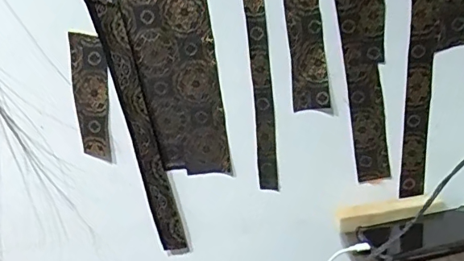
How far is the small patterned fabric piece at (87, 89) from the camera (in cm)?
65.5
